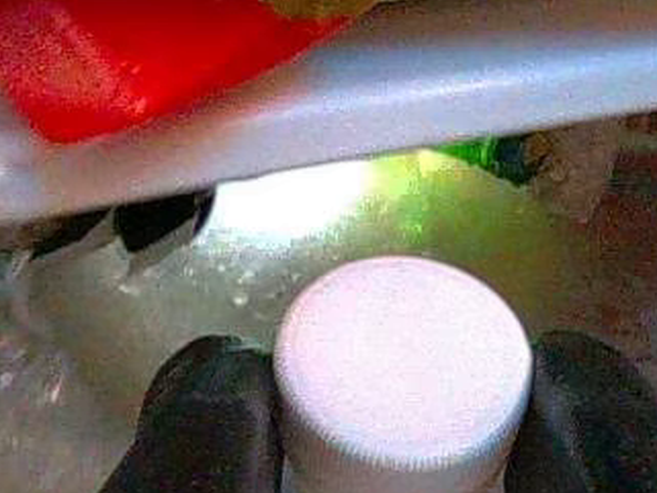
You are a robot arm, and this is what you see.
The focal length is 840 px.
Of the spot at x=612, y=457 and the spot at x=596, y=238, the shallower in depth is the spot at x=612, y=457.
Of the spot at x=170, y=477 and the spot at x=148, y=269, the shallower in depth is the spot at x=170, y=477.
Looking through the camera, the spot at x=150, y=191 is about 86 millimeters away.
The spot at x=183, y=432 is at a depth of 78 millimeters.
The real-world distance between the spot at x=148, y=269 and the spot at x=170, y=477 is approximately 302 millimeters.
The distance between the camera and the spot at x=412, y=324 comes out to 93 millimeters.
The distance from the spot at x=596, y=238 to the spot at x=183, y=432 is 358 millimeters.
